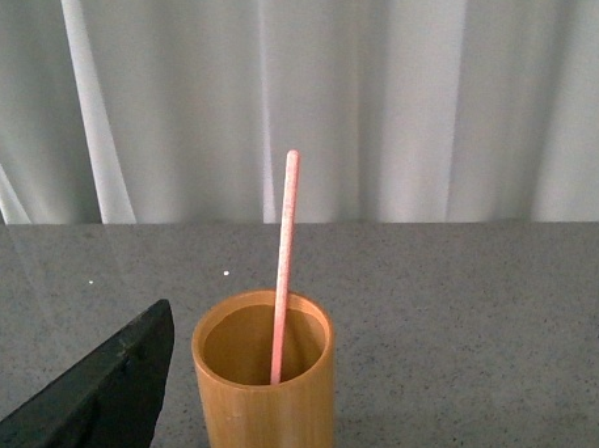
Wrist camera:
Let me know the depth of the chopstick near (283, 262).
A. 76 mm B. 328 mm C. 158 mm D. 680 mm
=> B
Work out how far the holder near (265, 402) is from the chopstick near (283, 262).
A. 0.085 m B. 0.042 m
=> A
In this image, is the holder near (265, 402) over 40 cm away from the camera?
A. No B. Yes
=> A
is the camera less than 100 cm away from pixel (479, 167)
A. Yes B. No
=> A
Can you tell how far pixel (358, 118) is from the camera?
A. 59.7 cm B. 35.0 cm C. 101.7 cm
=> A
